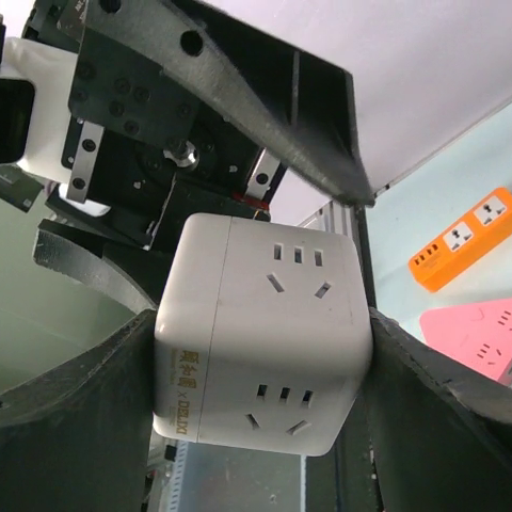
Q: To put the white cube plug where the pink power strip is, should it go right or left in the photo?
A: right
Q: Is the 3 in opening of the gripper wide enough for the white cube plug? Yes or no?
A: yes
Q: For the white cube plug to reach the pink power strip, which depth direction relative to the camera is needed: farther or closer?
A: farther
